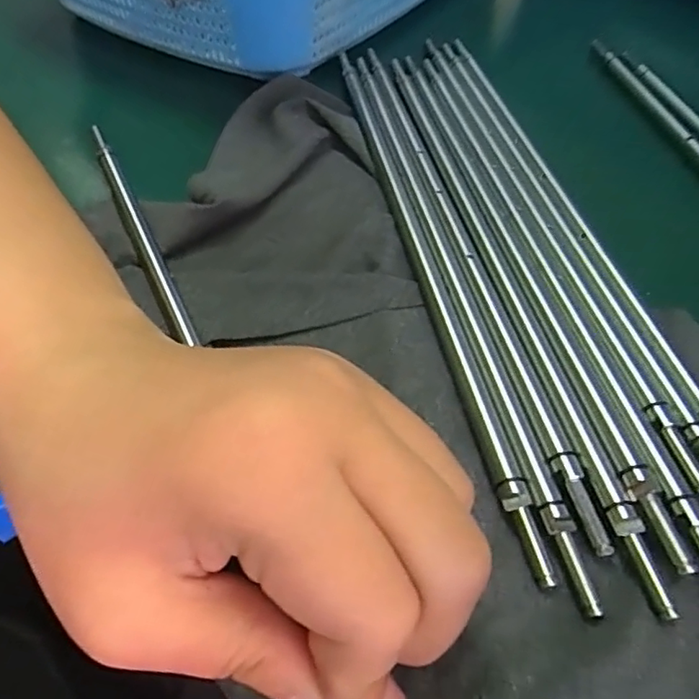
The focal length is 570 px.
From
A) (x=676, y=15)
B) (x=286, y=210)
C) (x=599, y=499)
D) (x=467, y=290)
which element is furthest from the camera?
(x=676, y=15)

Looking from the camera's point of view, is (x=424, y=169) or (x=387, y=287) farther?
(x=424, y=169)

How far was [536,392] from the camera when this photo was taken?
0.553ft

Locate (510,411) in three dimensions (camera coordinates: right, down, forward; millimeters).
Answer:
(47, 18, 166)

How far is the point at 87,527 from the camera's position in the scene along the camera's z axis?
106mm

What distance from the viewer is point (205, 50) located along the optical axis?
302mm

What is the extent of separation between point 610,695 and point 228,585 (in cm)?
8.4

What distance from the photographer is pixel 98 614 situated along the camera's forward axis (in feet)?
0.353

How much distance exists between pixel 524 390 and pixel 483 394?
12 millimetres

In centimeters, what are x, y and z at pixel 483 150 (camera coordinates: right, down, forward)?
(5.8, -8.6, 24.5)

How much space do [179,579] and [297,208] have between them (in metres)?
0.160

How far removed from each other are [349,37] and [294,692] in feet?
1.065

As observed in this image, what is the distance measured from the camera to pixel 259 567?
97mm

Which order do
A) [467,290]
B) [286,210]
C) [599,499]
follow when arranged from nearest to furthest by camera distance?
[599,499] → [467,290] → [286,210]

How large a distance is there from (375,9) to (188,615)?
33.7 centimetres

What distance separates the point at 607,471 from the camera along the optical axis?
0.497ft

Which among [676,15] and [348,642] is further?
[676,15]

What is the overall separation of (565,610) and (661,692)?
0.024m

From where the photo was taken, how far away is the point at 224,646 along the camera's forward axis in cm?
11.3

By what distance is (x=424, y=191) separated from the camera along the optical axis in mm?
229

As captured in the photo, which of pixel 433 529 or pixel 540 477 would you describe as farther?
pixel 540 477

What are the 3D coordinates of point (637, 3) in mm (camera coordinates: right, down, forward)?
(206, -247, 405)

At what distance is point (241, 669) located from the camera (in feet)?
0.380
